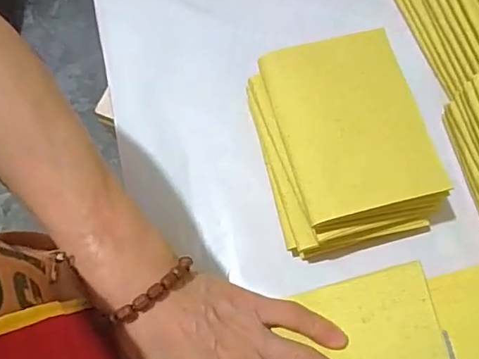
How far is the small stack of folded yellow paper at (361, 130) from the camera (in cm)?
43.0
